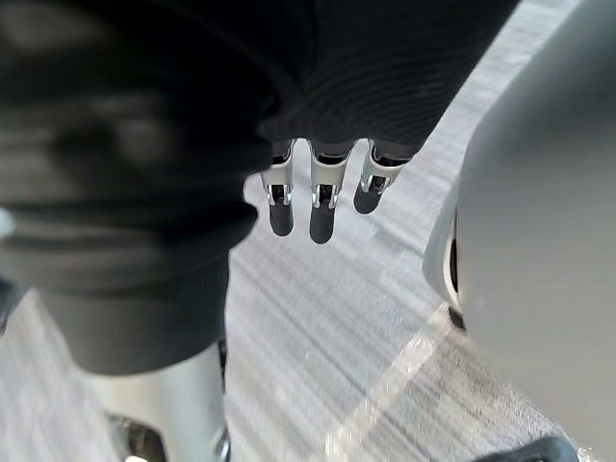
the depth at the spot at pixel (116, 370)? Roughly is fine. 7 centimetres
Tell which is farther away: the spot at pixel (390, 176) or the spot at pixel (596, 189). the spot at pixel (390, 176)
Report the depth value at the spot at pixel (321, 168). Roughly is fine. 14 centimetres
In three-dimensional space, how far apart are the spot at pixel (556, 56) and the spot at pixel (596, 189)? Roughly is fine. 4 centimetres
